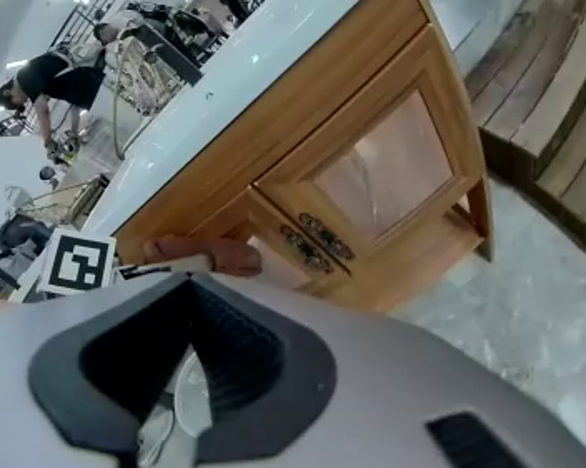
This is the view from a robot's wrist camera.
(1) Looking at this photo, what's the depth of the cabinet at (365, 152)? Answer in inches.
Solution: 11.7 in
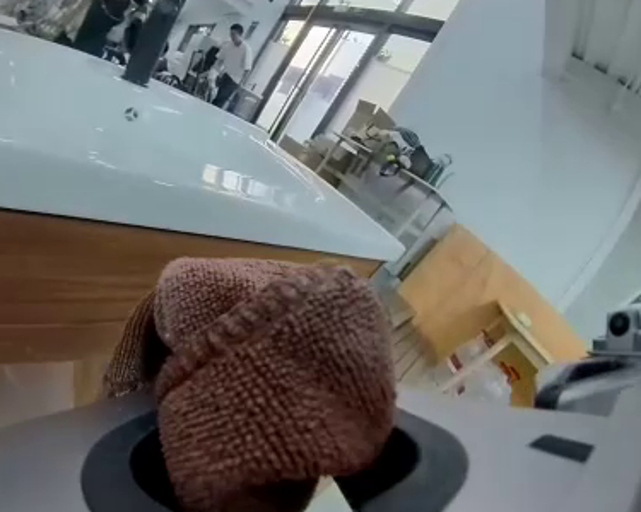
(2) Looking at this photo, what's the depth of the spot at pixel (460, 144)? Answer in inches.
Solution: 85.7 in
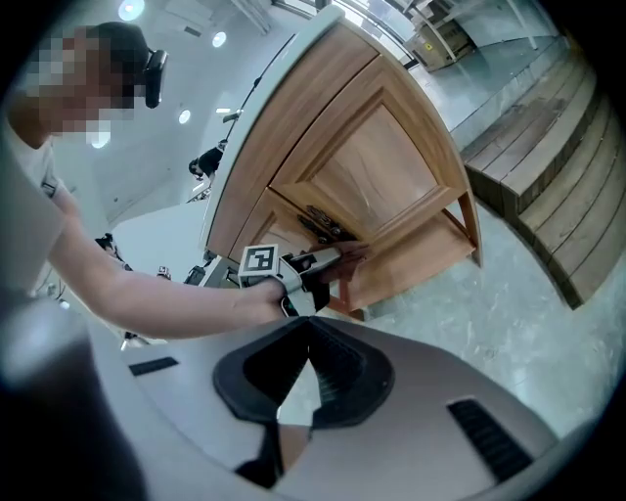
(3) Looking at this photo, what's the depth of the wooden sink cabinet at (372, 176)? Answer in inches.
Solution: 8.2 in
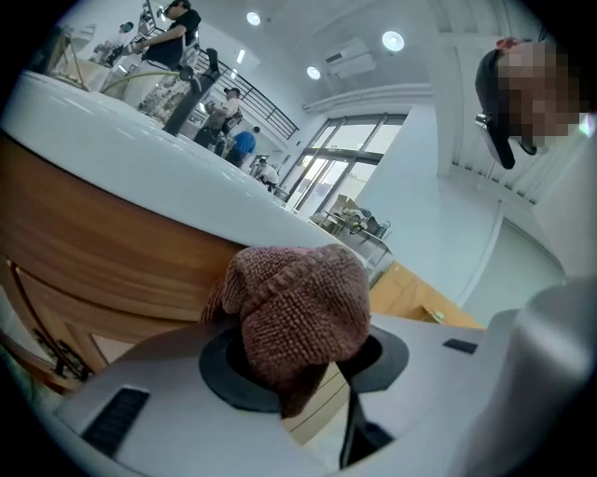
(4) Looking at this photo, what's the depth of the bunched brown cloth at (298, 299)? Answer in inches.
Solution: 2.3 in
